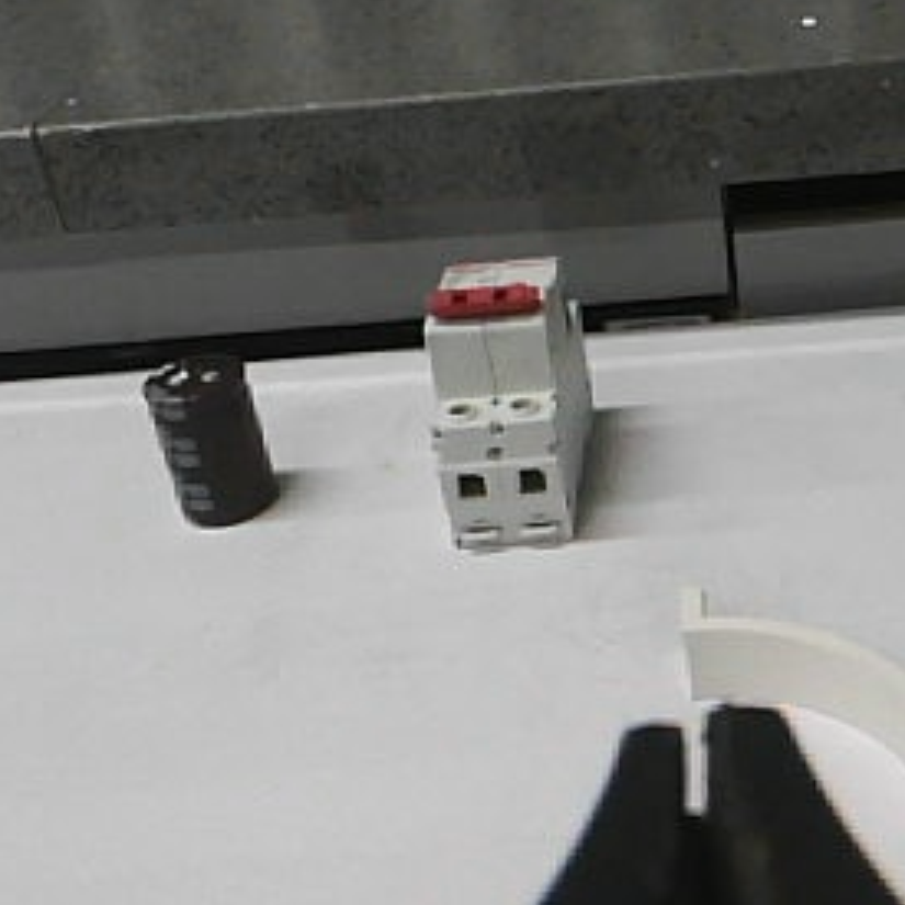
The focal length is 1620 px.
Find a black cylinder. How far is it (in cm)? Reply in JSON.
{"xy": [199, 403], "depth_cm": 48.3}
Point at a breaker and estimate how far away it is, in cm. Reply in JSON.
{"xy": [498, 320], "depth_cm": 45.9}
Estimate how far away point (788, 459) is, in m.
0.501
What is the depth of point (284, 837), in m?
0.379
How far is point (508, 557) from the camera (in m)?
0.469
